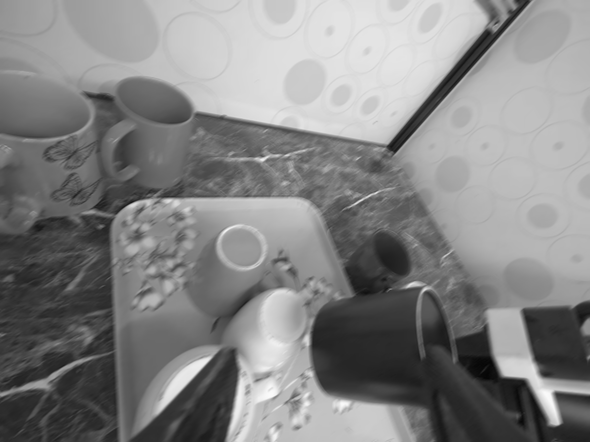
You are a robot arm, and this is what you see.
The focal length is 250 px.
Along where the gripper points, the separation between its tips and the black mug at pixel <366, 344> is 6 cm.
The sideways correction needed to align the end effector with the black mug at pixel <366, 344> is 3 cm to the right.
